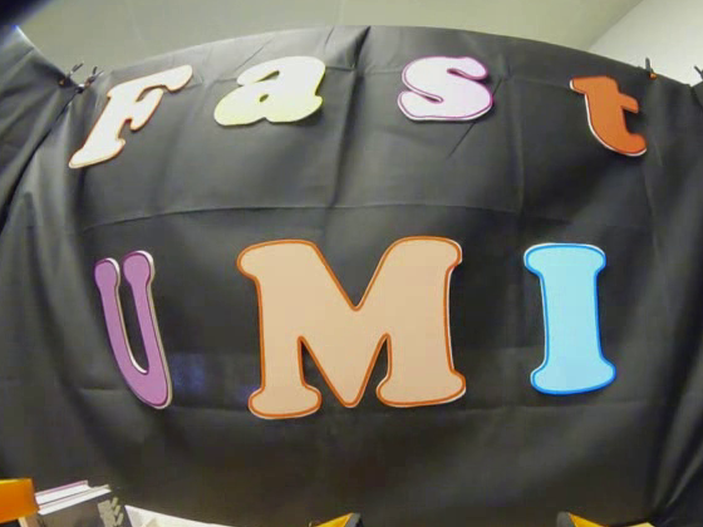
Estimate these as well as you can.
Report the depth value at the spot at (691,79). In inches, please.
32.4
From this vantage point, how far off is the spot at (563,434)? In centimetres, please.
56.2
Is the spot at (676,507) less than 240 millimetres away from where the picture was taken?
No.
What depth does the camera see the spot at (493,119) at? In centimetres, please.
71.9
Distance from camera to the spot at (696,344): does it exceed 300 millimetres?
Yes.
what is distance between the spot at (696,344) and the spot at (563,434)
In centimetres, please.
37.9
